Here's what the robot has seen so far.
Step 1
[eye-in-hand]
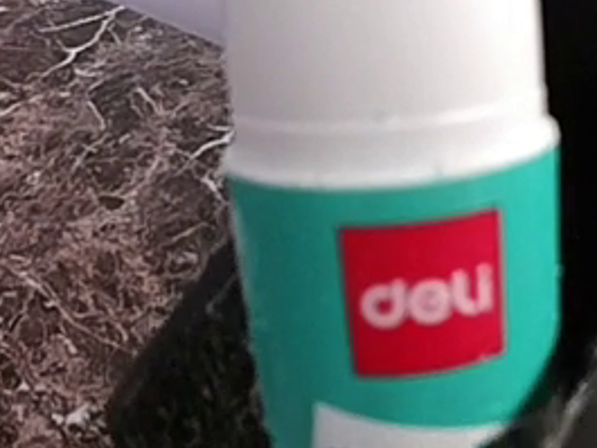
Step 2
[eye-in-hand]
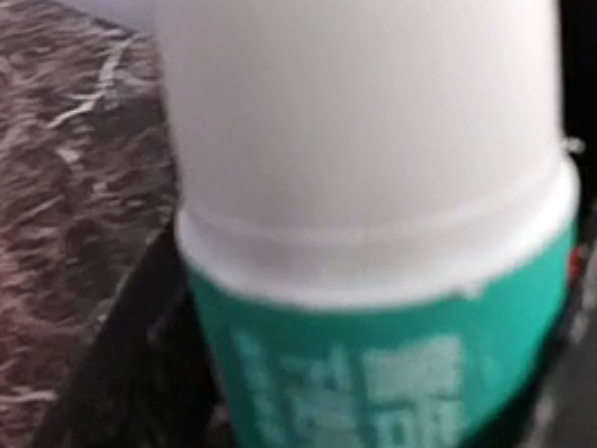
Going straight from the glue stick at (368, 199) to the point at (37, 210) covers 44.0 centimeters.
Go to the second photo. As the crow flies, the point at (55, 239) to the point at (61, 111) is 14.6 centimeters.
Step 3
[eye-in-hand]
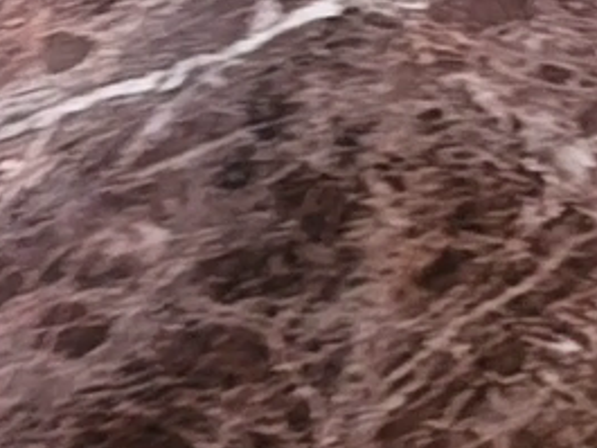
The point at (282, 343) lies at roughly 17.4 centimeters from the camera.
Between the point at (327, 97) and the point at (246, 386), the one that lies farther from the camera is the point at (327, 97).
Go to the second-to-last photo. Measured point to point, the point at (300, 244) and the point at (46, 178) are 46.3 centimeters apart.
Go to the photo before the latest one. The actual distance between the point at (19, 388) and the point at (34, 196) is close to 15.1 centimeters.
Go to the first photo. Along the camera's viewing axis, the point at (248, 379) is 8.1 centimeters out.
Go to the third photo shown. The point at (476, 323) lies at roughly 17.3 centimeters from the camera.
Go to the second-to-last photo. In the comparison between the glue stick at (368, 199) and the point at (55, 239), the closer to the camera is the glue stick at (368, 199).
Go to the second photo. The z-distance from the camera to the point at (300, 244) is 4.5 centimeters.
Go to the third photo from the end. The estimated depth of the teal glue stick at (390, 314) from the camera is 4.8 centimeters.
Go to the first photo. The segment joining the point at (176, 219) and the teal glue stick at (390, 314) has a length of 46.0 centimeters.
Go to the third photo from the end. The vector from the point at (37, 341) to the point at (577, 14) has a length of 34.6 centimeters.
